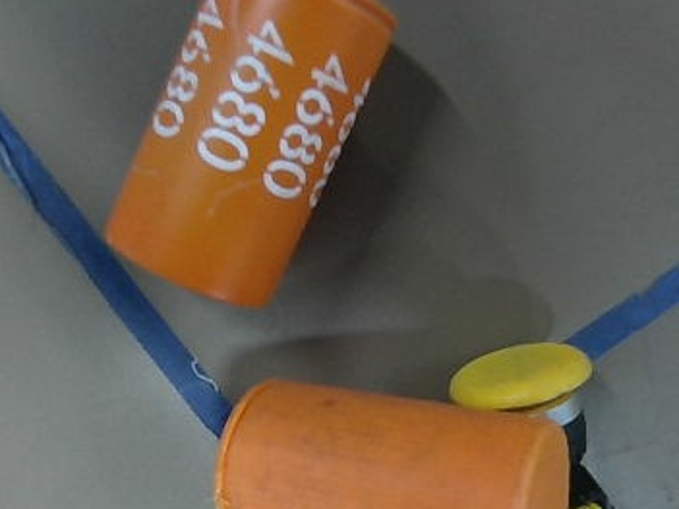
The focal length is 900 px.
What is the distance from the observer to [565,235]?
0.847 feet

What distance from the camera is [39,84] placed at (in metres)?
0.249

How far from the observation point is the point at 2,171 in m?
0.252

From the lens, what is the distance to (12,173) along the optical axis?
0.252m

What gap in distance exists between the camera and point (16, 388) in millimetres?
261

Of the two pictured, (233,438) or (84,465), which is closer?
(233,438)

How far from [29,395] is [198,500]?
5.8 cm

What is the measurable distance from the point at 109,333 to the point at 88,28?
8.5 centimetres

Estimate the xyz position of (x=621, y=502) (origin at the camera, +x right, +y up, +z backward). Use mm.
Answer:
(86, -76, -270)

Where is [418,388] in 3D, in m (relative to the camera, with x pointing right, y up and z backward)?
(0.023, -0.040, -0.264)

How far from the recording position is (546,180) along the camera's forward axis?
25.6 cm

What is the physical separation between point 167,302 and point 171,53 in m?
0.070

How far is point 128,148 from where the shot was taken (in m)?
0.252

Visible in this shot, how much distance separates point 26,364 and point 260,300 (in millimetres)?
81

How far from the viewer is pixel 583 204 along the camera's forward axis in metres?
0.257

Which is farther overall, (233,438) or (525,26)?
(525,26)

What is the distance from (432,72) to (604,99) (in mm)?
49

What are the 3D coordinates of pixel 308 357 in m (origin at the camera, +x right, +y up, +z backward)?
(-0.009, -0.030, -0.261)

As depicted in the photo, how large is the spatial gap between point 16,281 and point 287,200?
92 mm

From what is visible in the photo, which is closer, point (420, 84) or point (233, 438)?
point (233, 438)

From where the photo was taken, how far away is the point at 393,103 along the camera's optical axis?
252mm
